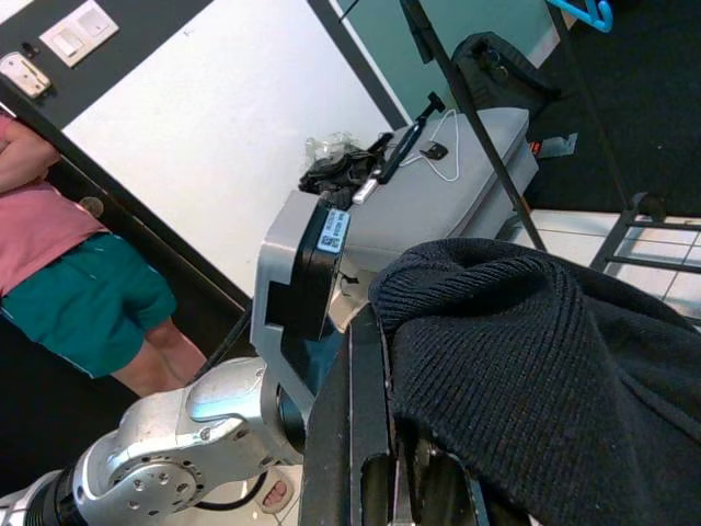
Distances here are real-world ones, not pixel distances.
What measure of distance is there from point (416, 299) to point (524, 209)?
2.500 feet

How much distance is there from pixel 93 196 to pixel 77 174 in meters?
0.068

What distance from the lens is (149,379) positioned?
1155 mm

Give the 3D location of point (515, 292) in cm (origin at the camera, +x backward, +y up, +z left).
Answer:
(-7.9, -0.7, -3.0)

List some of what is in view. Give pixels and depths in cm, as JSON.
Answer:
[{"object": "person", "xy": [77, 285], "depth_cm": 104.3}, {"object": "knit", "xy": [548, 374], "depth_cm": 6.3}]

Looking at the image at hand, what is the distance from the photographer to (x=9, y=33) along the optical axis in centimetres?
100.0

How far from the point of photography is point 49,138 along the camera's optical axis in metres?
1.066

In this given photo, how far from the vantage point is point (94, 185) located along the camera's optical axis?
1.151 metres

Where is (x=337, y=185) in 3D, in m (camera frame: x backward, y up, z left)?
(-1.293, 0.205, 0.038)

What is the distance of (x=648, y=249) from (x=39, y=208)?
142.8cm

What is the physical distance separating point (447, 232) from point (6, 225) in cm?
99.3

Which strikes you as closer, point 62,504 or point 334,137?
point 62,504

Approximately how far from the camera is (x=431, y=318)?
0.079m

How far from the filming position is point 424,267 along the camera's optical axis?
0.090 m

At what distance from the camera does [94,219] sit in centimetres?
113.7

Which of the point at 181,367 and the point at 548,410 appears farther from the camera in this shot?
the point at 181,367

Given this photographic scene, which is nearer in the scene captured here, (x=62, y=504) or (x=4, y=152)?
(x=62, y=504)

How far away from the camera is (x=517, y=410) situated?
61 mm
